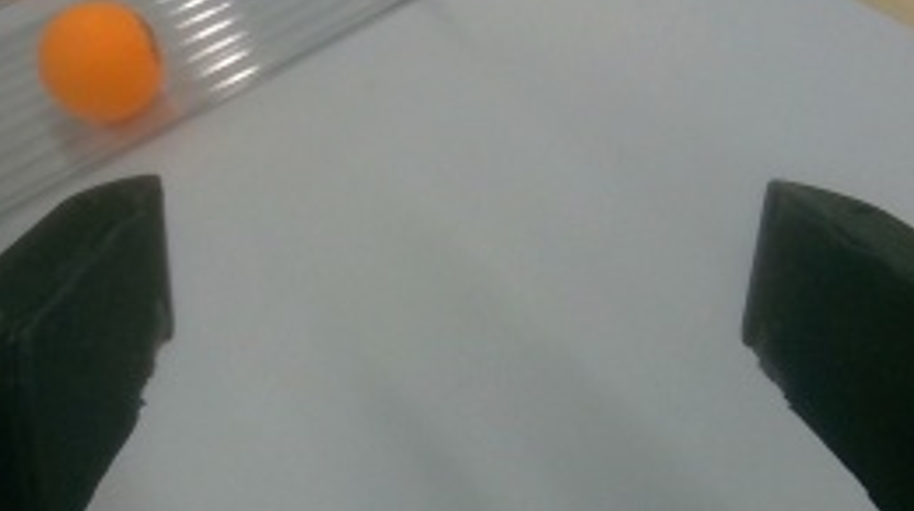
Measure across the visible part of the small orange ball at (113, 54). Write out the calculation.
Physical size ≈ 4.0 cm
Opposite edges: (46, 88), (153, 35)
Apparent size = √((153 − 46)² + (88 − 35)²) = 119 px
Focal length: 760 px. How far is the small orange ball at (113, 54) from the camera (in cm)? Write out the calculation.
Depth = focal length × physical size ÷ apparent size = 760 × 4.0 ÷ 119 = 25.5 cm
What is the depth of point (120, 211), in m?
0.084
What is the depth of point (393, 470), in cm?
19.1
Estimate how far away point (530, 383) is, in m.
0.203
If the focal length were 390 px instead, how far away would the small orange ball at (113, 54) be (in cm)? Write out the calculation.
Depth = focal length × physical size ÷ apparent size = 390 × 4.0 ÷ 119 = 13.1 cm
